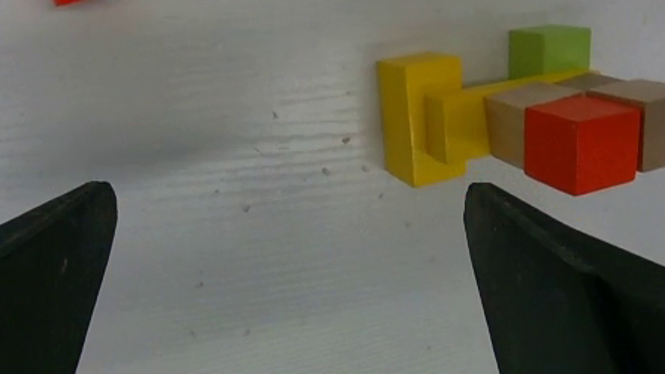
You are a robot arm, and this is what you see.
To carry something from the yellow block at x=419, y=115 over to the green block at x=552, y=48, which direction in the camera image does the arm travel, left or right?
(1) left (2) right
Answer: (2)
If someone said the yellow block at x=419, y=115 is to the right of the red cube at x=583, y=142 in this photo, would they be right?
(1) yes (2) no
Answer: (2)
